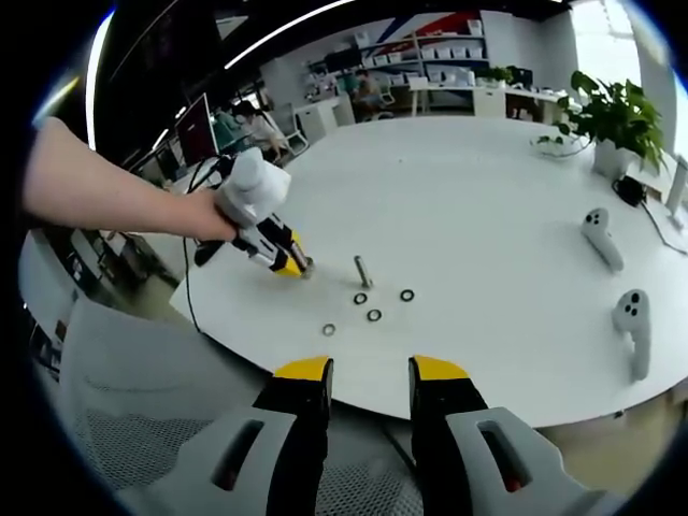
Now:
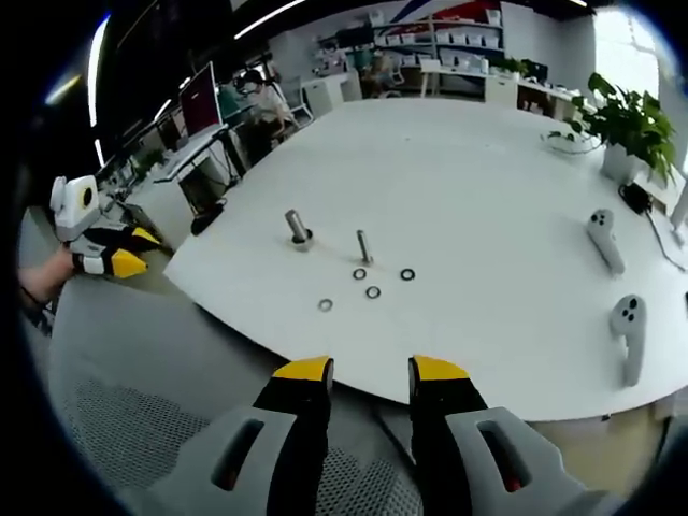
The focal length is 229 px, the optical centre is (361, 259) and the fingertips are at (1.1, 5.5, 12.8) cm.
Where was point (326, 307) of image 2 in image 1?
[329, 331]
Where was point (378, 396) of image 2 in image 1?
[385, 414]
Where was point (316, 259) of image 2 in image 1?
[317, 286]
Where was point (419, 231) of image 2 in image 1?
[416, 251]
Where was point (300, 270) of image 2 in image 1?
[301, 298]
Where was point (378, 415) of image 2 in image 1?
[389, 433]
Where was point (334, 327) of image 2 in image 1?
[339, 350]
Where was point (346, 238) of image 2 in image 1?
[345, 263]
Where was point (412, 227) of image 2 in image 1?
[409, 247]
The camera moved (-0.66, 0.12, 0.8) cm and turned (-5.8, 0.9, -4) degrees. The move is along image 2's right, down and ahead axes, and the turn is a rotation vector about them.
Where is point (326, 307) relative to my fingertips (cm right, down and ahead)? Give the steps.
In image 1: (329, 331)
Lens distortion: small
With the camera's turn undone = (329, 331) rotated by (5.8, -0.9, 4) degrees = (322, 304)
Shift in x = 322 - 326 = -4 px, too small to triangulate
Depth by eye ≈ 28.2 cm
Right of the camera = (x - centre x) · depth / focal length = (326 - 361) · 28.2 / 229 = -4.3 cm
Down from the camera = (y - centre y) · depth / focal length = (307 - 259) · 28.2 / 229 = 5.9 cm
Offset = (right, down, depth) - fingertips = (-4.3, 5.9, 28.2) - (1.1, 5.5, 12.8) = (-5.4, 0.4, 15.4) cm
Would closing now pinch that exact spot? no
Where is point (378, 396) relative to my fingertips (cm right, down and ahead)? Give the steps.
In image 1: (385, 414)
Lens distortion: too large to triangulate
Depth by eye ≈ 20.3 cm
Right of the camera ≈ 1.8 cm
Down from the camera ≈ 14.0 cm
Offset = (right, down, depth) - fingertips = (1.8, 14.0, 20.3) - (1.1, 5.5, 12.8) = (0.7, 8.5, 7.5) cm
Would closing now pinch that exact spot? no
